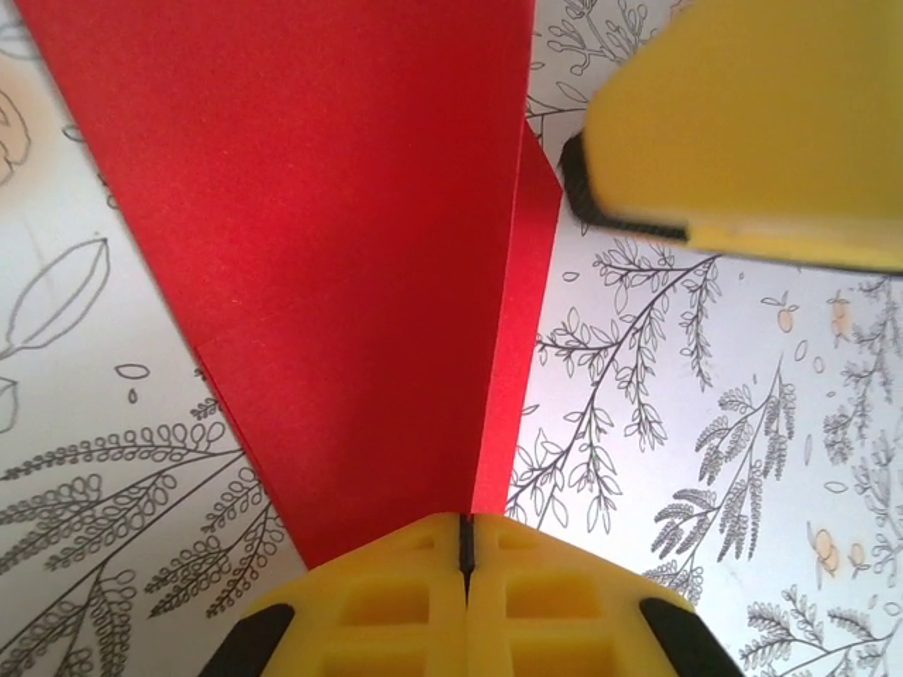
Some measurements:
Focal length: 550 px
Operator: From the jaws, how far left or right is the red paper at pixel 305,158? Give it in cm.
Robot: From here, 3.1 cm left.
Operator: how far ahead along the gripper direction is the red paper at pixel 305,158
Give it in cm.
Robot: 4.2 cm from the fingertips.
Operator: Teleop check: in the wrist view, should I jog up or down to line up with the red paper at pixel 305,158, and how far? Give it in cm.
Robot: Moving 5.7 cm up aligns it.
